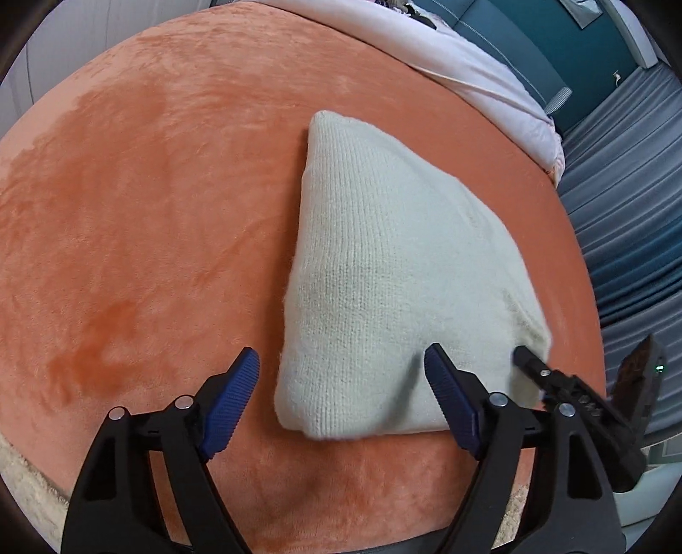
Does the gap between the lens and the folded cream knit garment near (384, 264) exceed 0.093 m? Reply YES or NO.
YES

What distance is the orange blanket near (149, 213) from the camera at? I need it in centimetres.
15.5 cm

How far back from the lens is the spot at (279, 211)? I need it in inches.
8.2 in

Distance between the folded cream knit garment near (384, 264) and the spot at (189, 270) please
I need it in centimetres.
12.6 cm

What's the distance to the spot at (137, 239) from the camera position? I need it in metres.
0.145 m

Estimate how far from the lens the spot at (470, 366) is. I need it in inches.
6.2 in

